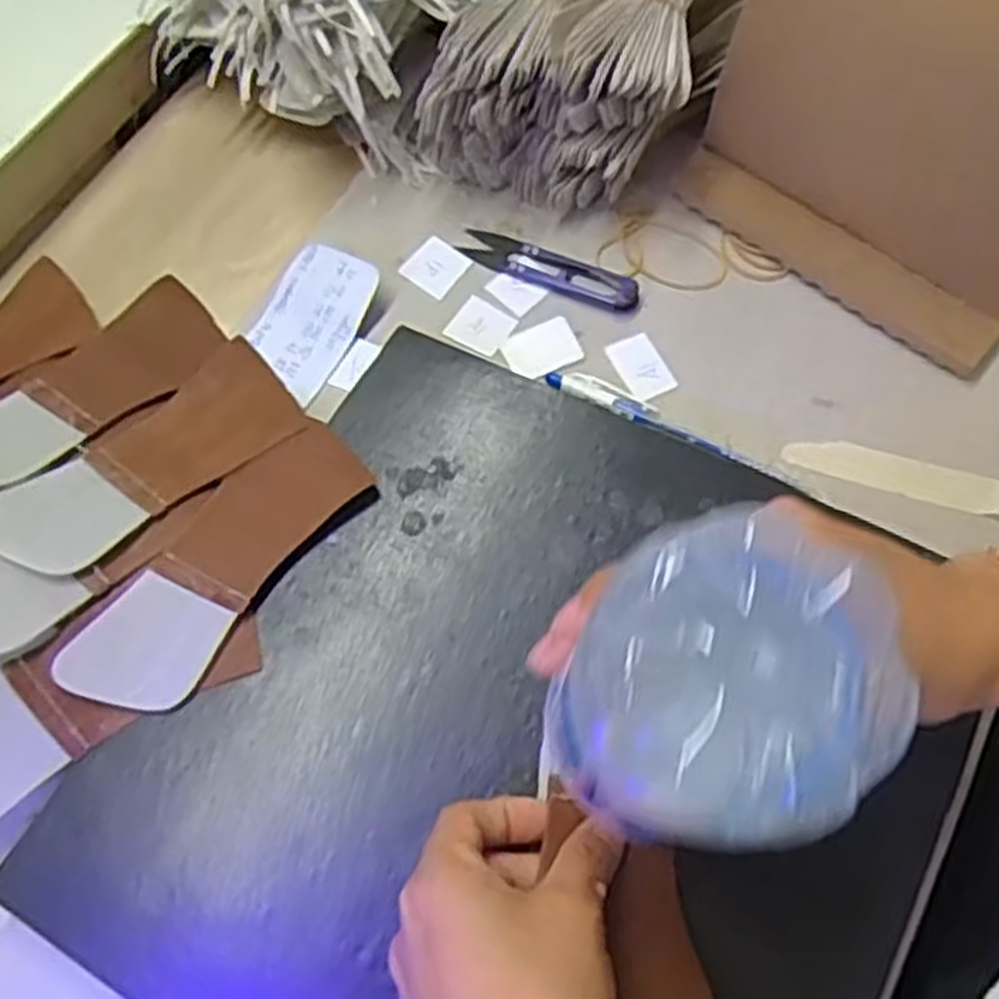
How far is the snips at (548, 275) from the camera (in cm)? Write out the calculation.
Endpoints: (458, 246), (638, 306)
Real span ≈ 9.8 cm
Span in pixels = √((638 − 458)² + (306 − 246)²) = 190 px
Focal length ≈ 960 px
Depth = focal length × real span / span in pixels = 960 × 9.8 / 190 = 49.5 cm
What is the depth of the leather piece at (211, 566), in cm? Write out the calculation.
Endpoints: (343, 443), (94, 702)
Real span ≈ 15.5 cm
Span in pixels = √((343 − 94)² + (702 − 443)²) = 359 px
Depth = focal length × real span / span in pixels = 960 × 15.5 / 359 = 41.4 cm
